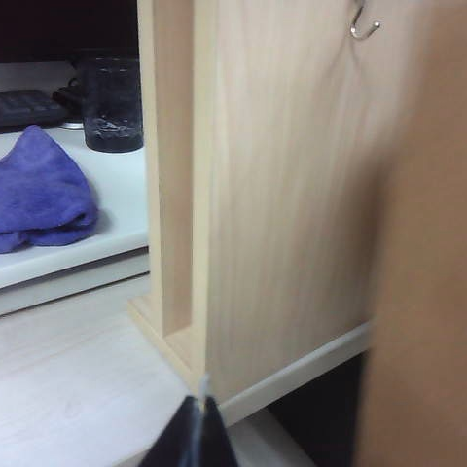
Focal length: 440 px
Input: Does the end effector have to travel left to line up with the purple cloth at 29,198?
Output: Yes.
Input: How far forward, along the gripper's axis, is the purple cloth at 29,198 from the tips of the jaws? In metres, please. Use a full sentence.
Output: The fingertips would draw level with the purple cloth at 29,198 after a forward move of 0.252 metres.
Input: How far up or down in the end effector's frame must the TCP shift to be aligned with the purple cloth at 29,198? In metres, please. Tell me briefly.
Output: It's 0.065 metres down.
